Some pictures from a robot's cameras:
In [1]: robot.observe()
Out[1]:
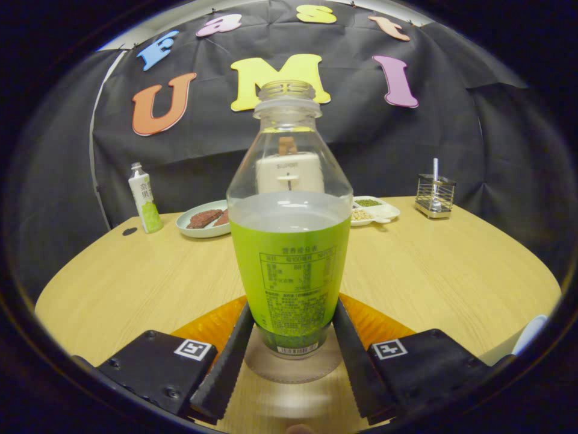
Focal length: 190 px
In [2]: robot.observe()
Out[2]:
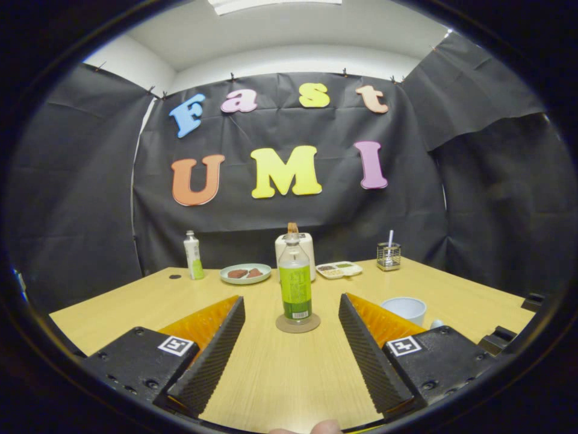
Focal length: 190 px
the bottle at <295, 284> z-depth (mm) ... 343
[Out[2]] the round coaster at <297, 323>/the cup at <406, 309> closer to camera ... cup
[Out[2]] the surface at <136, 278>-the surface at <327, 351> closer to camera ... surface at <327, 351>
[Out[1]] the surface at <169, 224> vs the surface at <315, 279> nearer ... surface at <315, 279>
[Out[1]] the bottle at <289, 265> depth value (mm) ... 81
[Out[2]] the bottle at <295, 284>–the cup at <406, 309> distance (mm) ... 205
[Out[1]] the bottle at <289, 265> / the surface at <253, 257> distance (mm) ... 17
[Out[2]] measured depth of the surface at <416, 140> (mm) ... 879
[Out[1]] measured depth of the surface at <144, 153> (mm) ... 555
